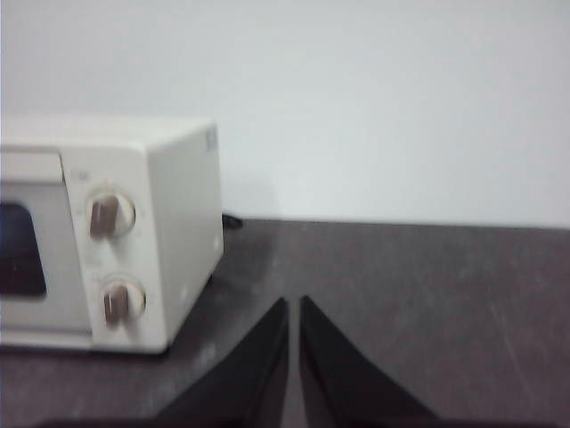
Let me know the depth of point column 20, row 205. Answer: about 30.9 cm
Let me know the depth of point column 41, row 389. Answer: about 33.4 cm
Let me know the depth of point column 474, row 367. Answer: about 37.6 cm
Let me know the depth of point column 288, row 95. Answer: about 68.9 cm
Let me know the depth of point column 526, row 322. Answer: about 45.2 cm
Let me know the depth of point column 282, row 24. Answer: about 65.2 cm
